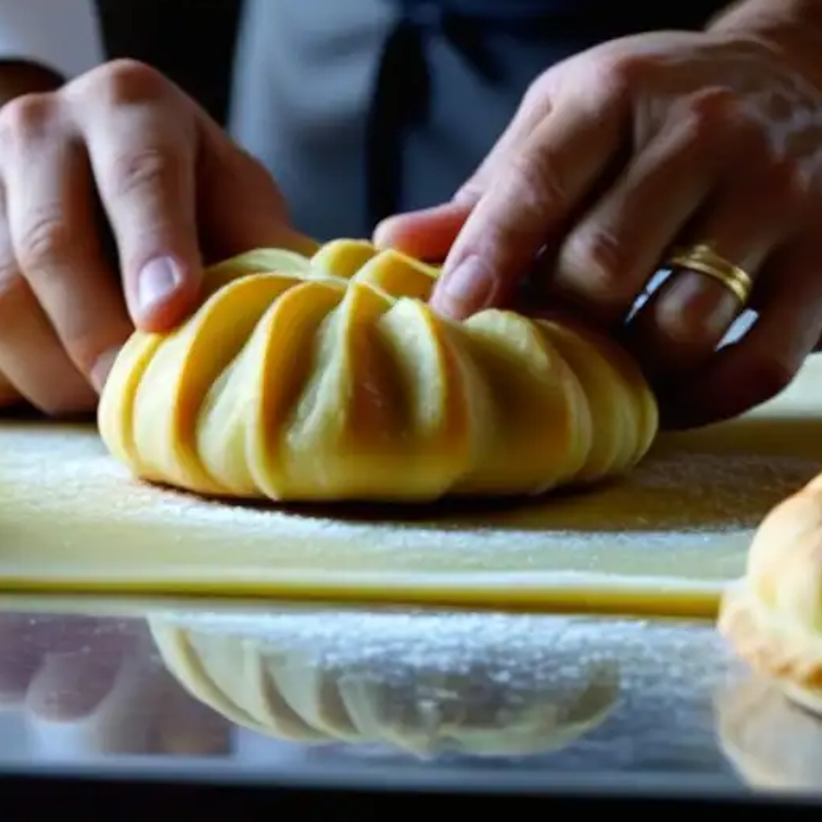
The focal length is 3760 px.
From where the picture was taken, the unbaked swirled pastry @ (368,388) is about 948 mm away.
